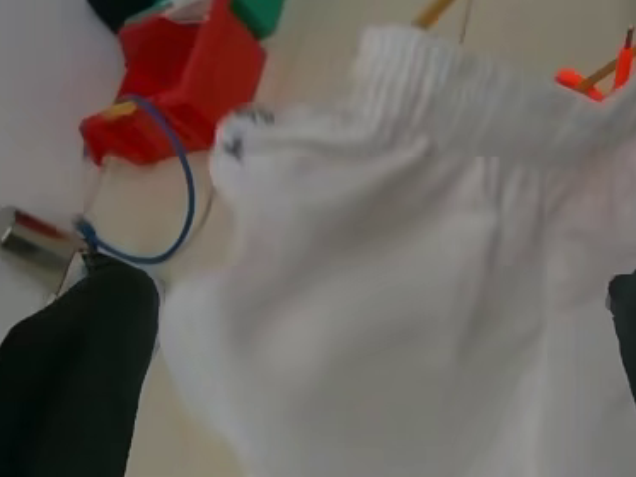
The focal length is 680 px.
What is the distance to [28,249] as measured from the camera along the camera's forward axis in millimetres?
602

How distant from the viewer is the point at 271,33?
2.136 ft

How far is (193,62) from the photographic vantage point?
1.793 ft

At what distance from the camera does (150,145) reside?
0.623m

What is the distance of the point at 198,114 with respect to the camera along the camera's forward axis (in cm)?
55.7

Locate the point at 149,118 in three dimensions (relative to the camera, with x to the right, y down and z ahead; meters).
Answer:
(-0.144, -0.102, 0.574)

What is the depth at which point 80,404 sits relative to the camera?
0.232ft

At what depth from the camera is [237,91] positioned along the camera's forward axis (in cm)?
59.7

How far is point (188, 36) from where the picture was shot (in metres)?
0.635

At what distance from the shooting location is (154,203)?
63.1 centimetres
